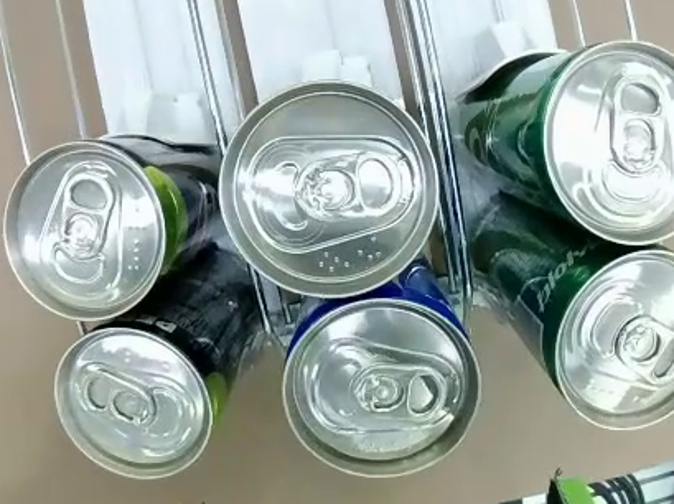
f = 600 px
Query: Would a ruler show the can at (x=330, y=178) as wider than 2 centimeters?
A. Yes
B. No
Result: A
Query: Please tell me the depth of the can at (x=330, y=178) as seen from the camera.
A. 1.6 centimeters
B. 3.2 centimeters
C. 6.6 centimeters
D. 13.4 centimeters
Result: D
